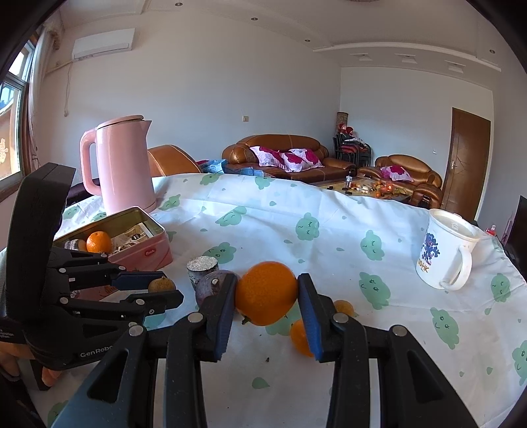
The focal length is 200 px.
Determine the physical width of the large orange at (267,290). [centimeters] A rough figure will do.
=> 4
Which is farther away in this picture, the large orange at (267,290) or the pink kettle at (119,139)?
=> pink kettle
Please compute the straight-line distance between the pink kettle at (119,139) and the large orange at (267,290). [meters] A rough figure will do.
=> 0.42
